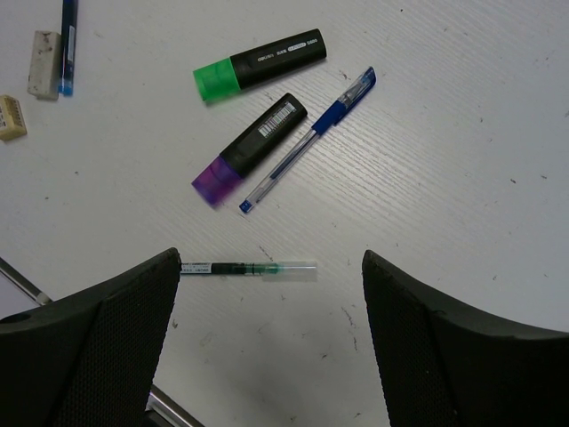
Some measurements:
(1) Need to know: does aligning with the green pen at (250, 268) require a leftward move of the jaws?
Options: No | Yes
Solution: Yes
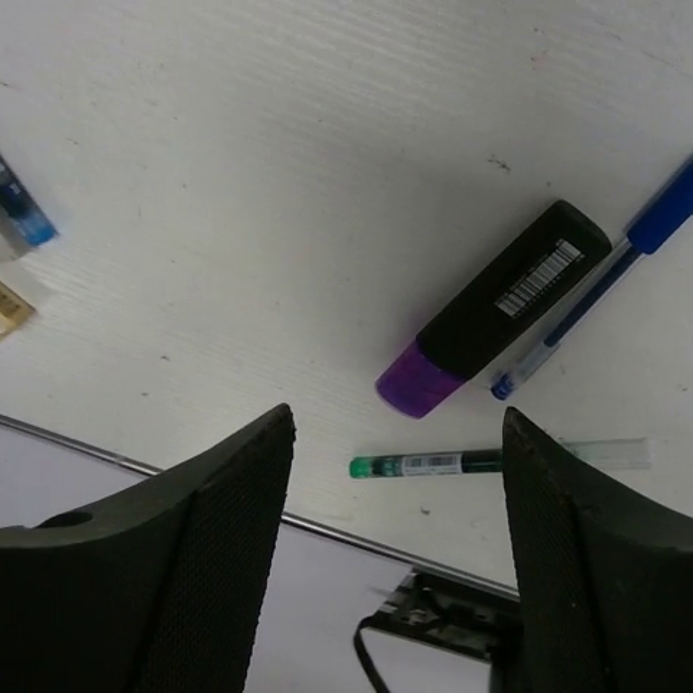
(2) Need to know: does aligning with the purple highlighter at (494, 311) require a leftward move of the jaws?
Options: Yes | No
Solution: No
